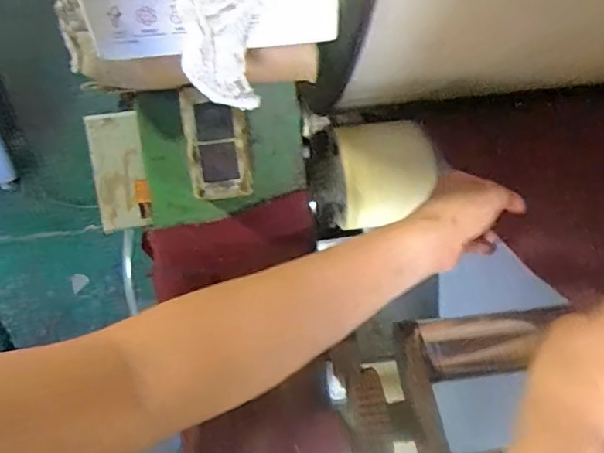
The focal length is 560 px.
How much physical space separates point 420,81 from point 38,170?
5.753ft

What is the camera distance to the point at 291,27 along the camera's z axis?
1.135 feet

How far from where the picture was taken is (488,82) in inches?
26.40

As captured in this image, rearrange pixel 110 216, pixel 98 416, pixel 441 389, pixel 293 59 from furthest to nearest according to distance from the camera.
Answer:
1. pixel 441 389
2. pixel 110 216
3. pixel 293 59
4. pixel 98 416

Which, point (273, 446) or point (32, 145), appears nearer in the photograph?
point (273, 446)

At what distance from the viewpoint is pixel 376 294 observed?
406 mm

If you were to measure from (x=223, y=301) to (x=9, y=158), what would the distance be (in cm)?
189.1

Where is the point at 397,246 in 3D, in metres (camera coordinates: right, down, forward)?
(0.070, 0.014, 0.409)

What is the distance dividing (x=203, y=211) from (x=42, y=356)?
0.153 meters

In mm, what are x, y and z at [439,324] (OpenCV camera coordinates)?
(108, 77, 440)

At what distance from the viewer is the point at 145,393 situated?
13.12 inches

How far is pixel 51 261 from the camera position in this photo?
2041 millimetres

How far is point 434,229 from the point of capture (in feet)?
1.366

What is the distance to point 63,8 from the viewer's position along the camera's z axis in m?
0.431

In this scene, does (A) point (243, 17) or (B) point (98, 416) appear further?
(B) point (98, 416)

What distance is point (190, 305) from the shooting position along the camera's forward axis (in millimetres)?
373

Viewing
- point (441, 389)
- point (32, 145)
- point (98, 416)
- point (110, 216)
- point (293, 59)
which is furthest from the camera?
point (32, 145)

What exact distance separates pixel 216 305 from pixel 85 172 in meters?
1.798

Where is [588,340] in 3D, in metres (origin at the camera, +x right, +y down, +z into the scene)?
(0.188, 0.075, 0.368)

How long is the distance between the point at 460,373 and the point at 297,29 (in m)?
0.282

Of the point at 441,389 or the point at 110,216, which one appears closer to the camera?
the point at 110,216

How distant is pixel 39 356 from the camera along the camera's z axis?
32.8 cm

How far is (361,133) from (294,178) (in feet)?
0.927
